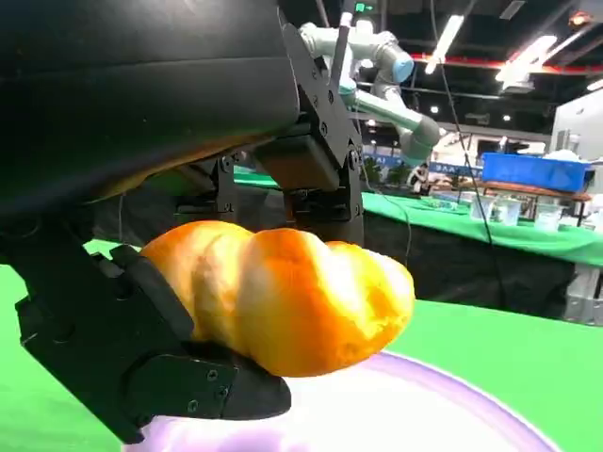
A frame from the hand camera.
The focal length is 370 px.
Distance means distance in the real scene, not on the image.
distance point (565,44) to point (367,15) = 2.78 meters.
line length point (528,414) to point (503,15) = 6.05 meters.
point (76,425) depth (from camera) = 0.19 meters.
